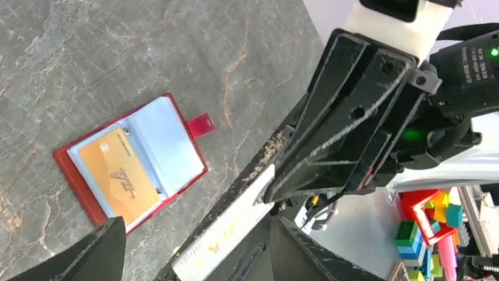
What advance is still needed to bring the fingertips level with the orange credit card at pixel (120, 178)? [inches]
That'd be 6.1in.
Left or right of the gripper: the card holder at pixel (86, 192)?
I'm going with left.
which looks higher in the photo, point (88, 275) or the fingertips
In the photo, the fingertips appear higher than point (88, 275).
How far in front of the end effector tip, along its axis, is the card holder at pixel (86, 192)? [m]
0.133m from the fingertips.
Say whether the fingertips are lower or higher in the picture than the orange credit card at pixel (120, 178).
The fingertips are lower in the picture.
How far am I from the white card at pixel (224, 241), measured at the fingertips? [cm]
I estimate 9.8cm.
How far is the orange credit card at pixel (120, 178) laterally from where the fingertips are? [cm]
7.7cm left or so.
